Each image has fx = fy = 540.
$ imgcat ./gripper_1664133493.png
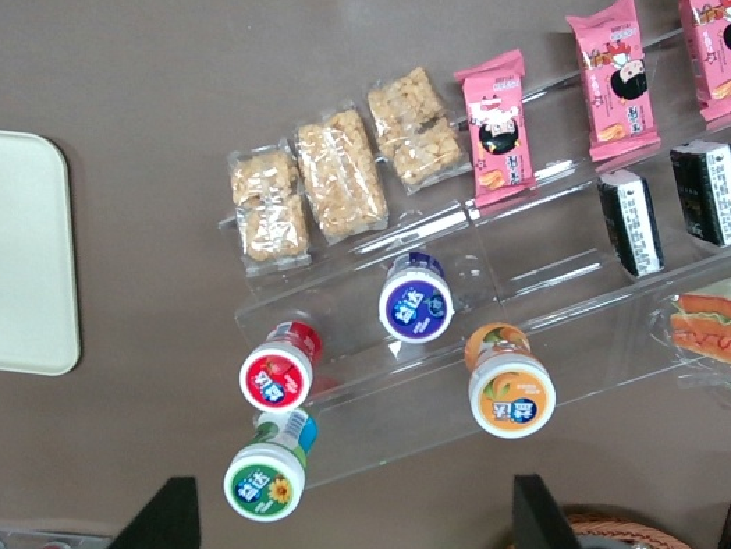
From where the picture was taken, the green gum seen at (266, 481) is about 14.7 inches away.
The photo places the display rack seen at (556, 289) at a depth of 21.6 inches.
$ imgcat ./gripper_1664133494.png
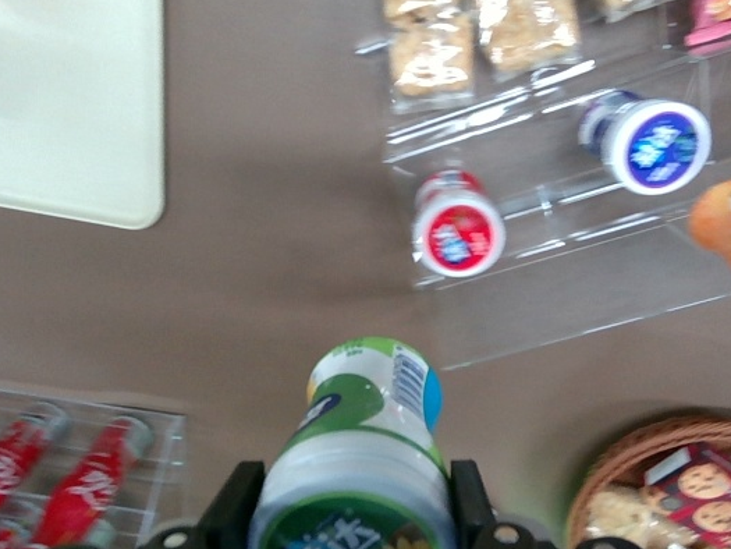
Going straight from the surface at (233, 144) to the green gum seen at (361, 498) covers 17.2 inches.
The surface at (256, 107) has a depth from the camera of 19.3 inches.
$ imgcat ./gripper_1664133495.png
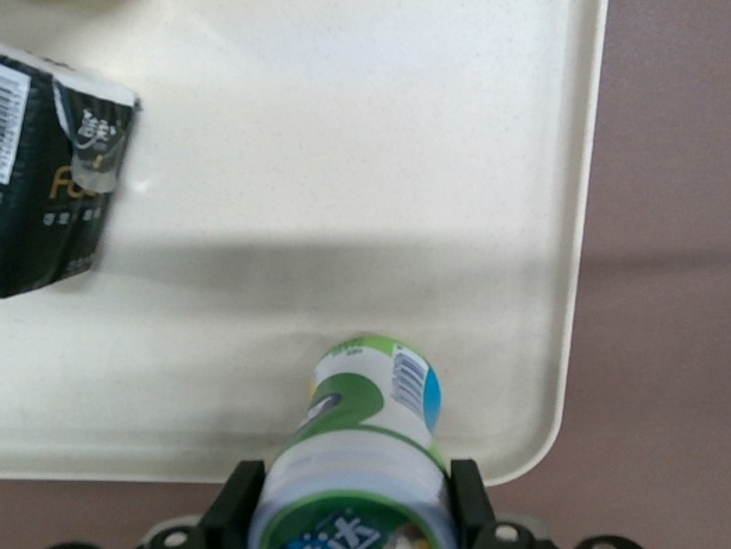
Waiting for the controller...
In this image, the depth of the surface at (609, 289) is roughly 8.5 inches.
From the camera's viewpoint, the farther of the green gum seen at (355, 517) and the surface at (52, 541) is the surface at (52, 541).
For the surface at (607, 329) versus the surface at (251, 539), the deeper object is the surface at (607, 329).
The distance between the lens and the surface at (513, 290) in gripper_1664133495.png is 8.5 inches.
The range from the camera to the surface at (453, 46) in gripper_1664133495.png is 7.8 inches.
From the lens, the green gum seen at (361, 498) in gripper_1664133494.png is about 4.7 inches away.
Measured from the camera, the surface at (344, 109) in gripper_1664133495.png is 8.1 inches away.
